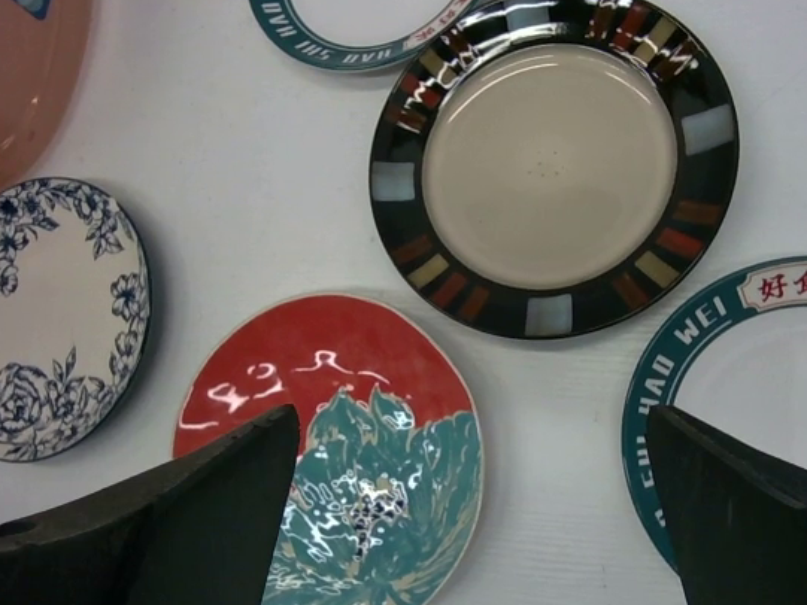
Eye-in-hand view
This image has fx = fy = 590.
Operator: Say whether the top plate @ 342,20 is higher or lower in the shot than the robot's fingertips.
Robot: Higher
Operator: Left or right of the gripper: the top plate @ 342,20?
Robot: Left
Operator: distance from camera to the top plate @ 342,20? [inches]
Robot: 16.8 inches
